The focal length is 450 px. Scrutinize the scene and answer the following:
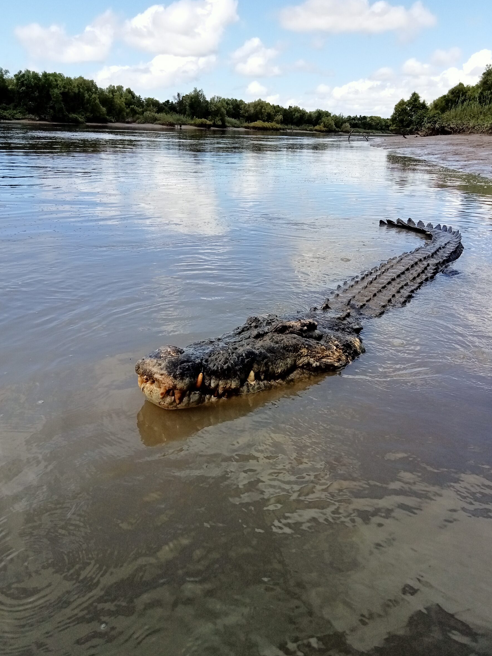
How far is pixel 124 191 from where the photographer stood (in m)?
14.2

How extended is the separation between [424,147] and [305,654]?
47.9 meters

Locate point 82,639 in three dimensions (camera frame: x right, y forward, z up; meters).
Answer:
(-0.68, 1.86, -1.30)

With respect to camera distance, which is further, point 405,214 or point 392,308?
point 405,214

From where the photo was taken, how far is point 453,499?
270 centimetres

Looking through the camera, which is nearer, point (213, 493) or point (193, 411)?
point (213, 493)

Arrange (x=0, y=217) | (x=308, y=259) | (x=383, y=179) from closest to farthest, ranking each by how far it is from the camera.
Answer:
(x=308, y=259) → (x=0, y=217) → (x=383, y=179)

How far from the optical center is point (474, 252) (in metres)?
9.13

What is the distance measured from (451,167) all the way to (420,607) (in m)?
28.0

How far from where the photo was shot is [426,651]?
1845 millimetres

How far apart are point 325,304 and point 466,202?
11732 millimetres

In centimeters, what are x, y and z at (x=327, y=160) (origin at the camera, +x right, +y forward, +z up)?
(574, 3153, 1171)

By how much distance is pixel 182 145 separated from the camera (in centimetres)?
3783

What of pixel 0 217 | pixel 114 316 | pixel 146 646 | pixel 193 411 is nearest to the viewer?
pixel 146 646

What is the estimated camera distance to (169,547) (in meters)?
2.31

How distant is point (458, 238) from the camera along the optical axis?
31.0 ft

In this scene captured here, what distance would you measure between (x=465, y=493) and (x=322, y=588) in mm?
1210

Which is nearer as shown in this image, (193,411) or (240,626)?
(240,626)

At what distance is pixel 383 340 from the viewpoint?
16.7ft

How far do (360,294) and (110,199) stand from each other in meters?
9.04

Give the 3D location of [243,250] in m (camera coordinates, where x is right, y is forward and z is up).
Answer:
(-0.04, 8.47, 1.46)

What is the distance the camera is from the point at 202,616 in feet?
6.41

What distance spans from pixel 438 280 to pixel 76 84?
269 feet
